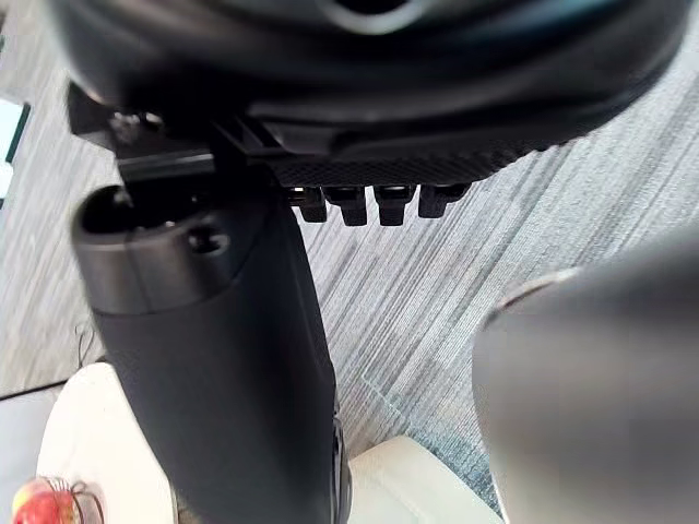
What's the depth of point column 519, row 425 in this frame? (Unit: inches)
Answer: Roughly 4.3 inches from the viewpoint.
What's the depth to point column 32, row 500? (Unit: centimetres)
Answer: Somewhere near 57.1 centimetres.
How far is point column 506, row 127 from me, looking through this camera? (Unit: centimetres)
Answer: The camera is 5.2 centimetres from point column 506, row 127.
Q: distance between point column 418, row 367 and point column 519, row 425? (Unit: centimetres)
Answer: That's roughly 54.5 centimetres.
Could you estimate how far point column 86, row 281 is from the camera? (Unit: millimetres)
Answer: Roughly 46 millimetres.
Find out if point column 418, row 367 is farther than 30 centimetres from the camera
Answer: yes
